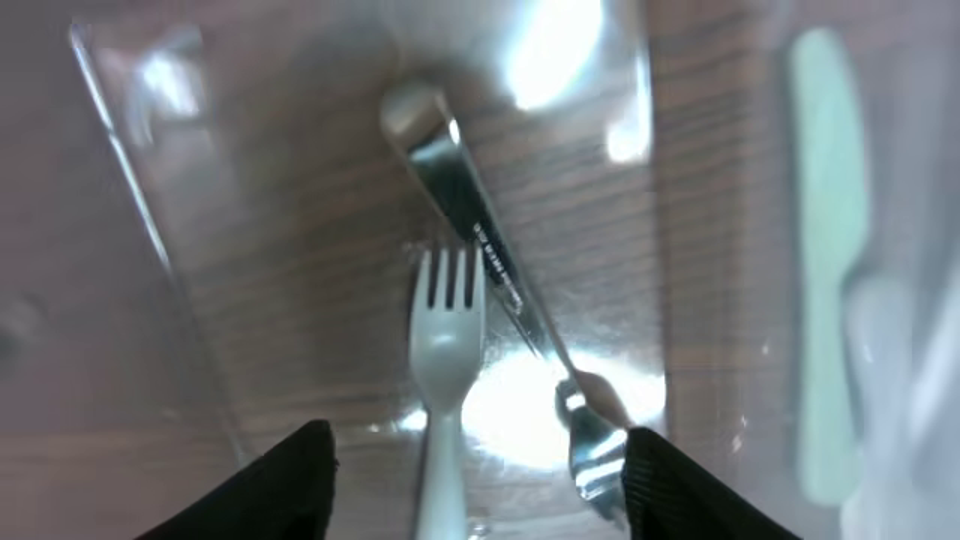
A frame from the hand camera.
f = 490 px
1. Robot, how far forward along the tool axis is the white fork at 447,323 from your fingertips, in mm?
71 millimetres
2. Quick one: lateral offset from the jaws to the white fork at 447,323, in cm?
left: 1.1 centimetres
